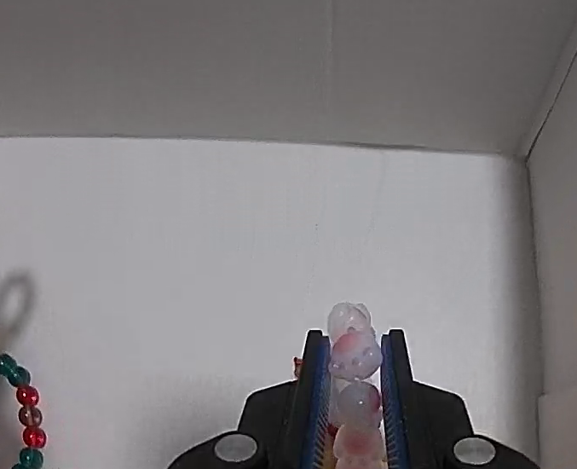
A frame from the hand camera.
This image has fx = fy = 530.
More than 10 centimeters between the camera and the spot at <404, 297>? yes
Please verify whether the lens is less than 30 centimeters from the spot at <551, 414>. yes
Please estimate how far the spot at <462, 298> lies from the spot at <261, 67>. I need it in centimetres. ~12.5 centimeters
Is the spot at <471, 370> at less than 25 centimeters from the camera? yes
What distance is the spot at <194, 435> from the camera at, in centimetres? ~19.5 centimeters
